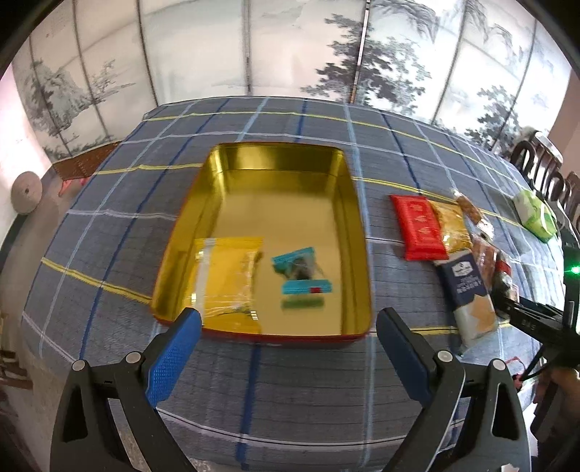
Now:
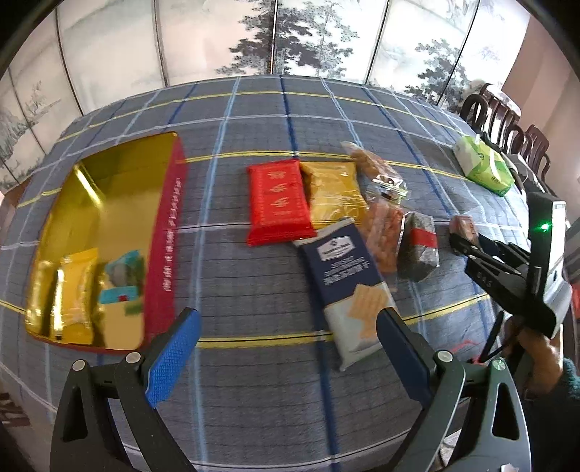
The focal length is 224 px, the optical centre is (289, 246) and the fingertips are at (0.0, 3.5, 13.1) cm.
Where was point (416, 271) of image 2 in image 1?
[495, 291]
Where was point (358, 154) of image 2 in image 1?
[462, 200]
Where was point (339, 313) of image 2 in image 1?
[465, 313]
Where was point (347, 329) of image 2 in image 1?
[469, 324]
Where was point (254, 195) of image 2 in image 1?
[405, 221]
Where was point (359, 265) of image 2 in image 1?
[475, 281]
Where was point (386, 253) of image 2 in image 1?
[486, 277]
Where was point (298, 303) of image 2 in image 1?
[438, 305]
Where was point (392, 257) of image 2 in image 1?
[488, 279]
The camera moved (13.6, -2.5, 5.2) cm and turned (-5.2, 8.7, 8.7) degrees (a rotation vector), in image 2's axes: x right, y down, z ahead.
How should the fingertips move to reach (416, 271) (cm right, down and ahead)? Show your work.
Match in image 1: (495, 291)
Lens distortion: too large to triangulate
Depth ~ 18.6 cm
Right of the camera ~ 12.0 cm
Down from the camera ~ 2.3 cm
Offset = (right, down, depth) - fingertips = (12.0, 2.3, 18.6) - (0.0, 3.5, 13.1) = (12.0, -1.2, 5.5) cm
Would the fingertips close on that exact spot? no
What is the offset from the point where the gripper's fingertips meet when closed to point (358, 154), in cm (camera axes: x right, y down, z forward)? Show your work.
Match in image 1: (462, 200)
Lens distortion: too large to triangulate
Depth ~ 25.6 cm
Right of the camera ~ 8.7 cm
Down from the camera ~ -11.6 cm
Offset = (right, down, depth) - fingertips = (8.7, -11.6, 25.6) - (0.0, 3.5, 13.1) = (8.7, -15.1, 12.5) cm
Would the fingertips close on that exact spot? no
